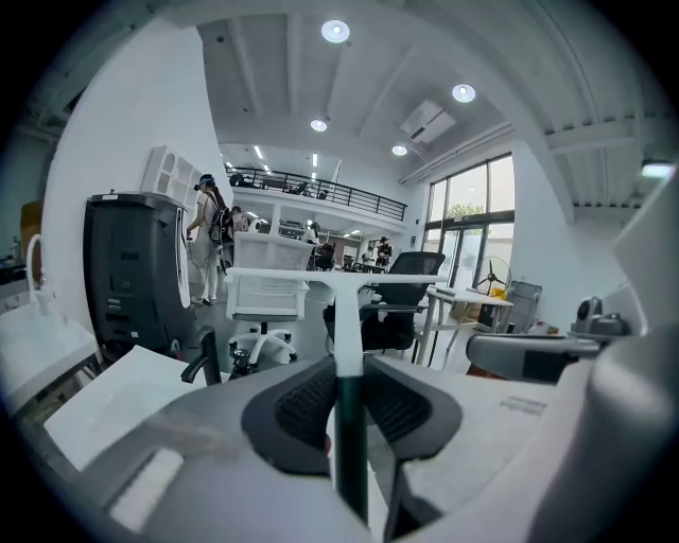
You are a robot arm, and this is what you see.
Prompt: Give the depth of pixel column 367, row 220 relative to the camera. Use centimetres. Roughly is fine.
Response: I'd estimate 573 cm.

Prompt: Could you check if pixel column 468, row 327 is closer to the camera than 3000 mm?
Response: Yep.

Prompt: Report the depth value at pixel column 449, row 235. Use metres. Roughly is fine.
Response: Pixel column 449, row 235 sits about 4.34 m away.

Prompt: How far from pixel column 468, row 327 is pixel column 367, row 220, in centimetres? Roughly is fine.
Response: About 514 cm.

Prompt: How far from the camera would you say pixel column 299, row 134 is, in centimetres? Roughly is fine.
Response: Depth: 440 cm.

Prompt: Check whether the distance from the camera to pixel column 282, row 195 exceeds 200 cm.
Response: Yep.

